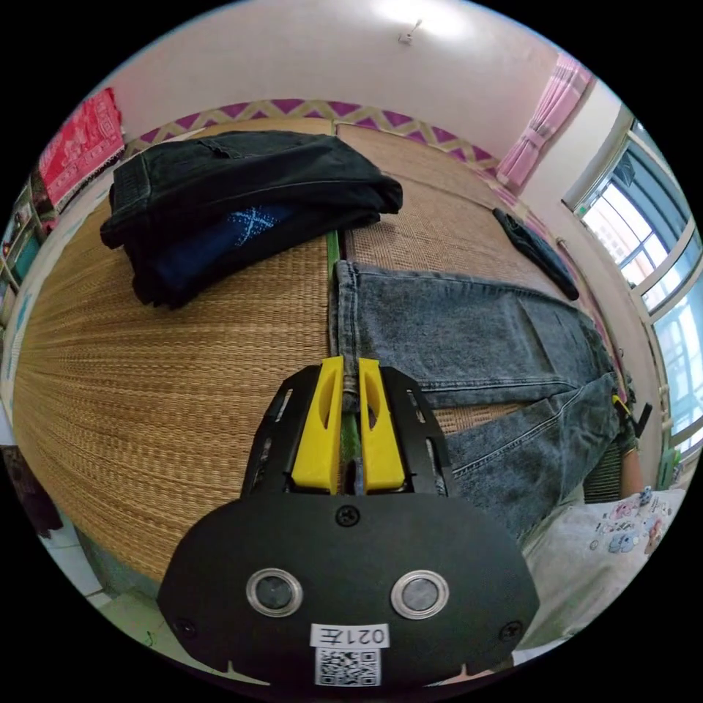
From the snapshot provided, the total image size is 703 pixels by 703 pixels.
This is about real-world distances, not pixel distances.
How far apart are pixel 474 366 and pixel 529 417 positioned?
12.2 centimetres

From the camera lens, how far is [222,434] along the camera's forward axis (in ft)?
0.459

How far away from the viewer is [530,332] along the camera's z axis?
0.938ft

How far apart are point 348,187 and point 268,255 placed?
13.2 centimetres

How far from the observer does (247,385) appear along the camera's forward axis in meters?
0.160

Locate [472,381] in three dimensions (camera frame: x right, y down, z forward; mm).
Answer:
(135, 26, 215)

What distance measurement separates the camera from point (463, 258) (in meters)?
0.319

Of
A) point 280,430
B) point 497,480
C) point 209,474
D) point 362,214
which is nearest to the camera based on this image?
point 280,430

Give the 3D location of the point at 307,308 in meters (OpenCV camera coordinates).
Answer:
(-0.049, -0.050, 0.201)

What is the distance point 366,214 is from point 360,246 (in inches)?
2.03

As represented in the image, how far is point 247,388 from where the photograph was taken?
0.159 meters

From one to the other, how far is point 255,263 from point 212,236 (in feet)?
0.218

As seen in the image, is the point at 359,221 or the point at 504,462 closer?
the point at 504,462

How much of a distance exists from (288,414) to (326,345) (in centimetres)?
11.3

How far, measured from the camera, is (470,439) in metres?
0.192

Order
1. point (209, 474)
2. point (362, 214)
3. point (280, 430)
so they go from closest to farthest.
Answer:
point (280, 430)
point (209, 474)
point (362, 214)

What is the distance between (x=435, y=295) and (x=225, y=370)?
0.811 ft

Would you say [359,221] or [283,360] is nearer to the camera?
[283,360]

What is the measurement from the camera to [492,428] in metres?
0.205

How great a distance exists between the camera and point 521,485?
18.2 cm

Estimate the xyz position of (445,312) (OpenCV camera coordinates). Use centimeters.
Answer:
(11.4, -5.8, 24.5)

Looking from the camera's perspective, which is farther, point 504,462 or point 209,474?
point 504,462

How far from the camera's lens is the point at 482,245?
14.40 inches
